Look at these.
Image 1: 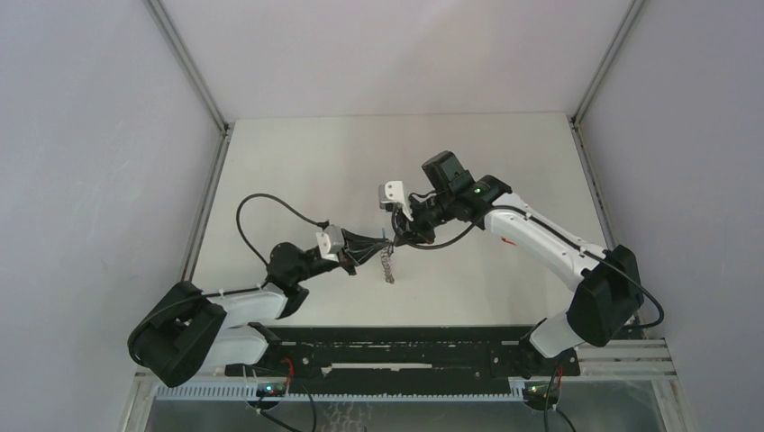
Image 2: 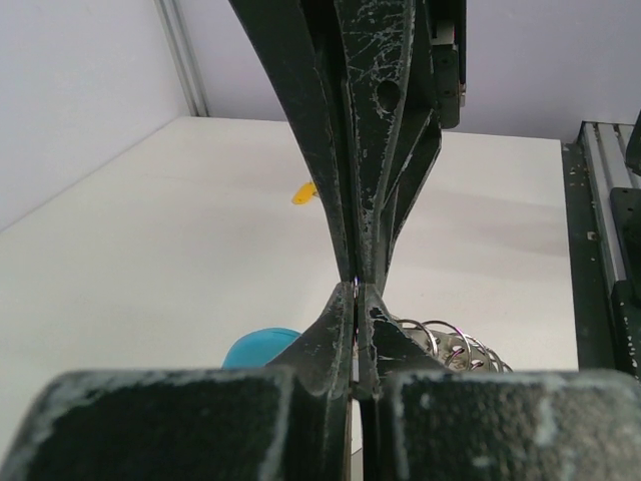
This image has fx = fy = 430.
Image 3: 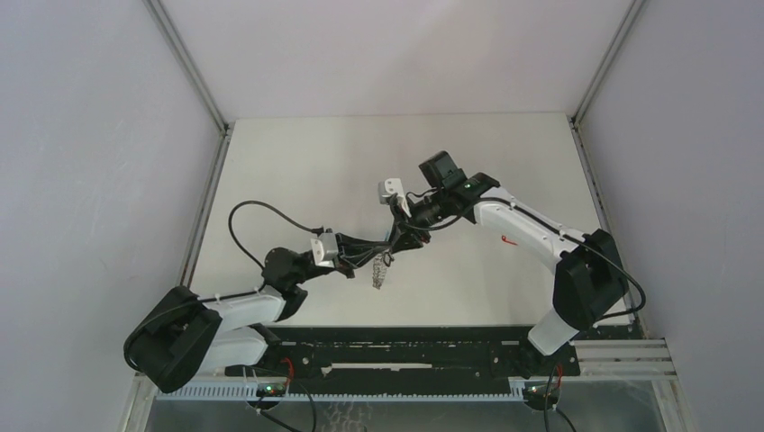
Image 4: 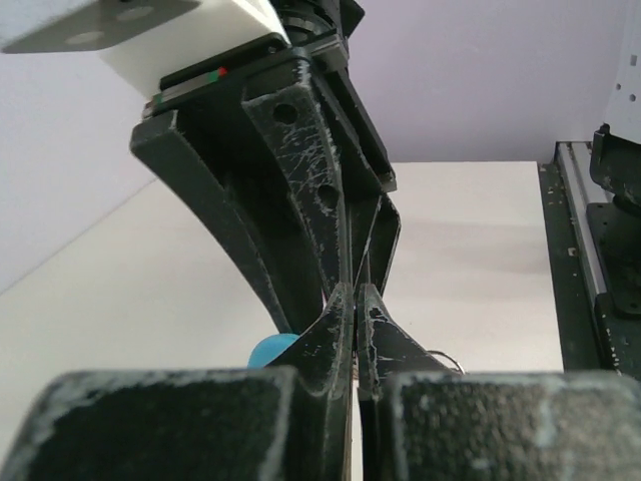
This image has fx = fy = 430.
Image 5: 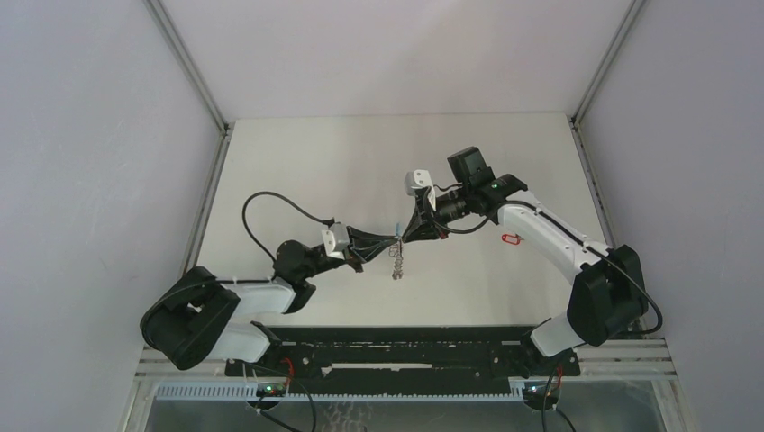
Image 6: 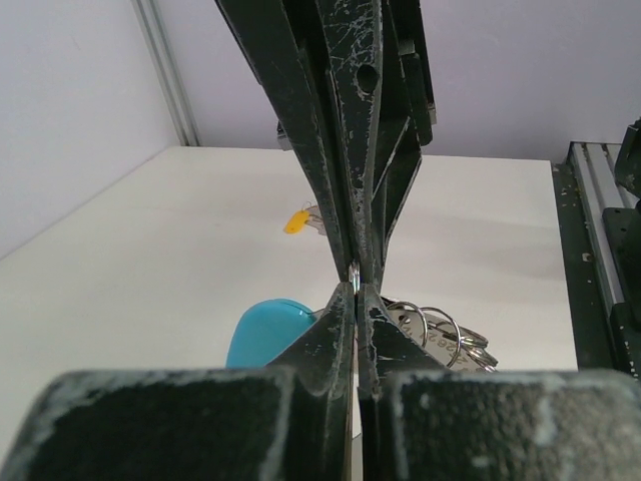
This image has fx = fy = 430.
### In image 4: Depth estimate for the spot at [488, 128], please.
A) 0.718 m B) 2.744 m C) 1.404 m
A

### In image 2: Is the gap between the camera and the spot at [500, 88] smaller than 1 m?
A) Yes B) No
A

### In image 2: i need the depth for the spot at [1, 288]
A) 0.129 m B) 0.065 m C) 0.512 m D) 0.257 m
C

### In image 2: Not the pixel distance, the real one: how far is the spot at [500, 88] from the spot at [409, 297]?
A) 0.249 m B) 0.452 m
B

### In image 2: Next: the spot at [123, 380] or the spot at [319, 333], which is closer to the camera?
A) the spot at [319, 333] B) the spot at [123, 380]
B

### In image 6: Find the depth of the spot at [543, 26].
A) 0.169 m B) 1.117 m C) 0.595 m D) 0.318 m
C

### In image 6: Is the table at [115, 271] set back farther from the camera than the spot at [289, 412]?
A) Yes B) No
A

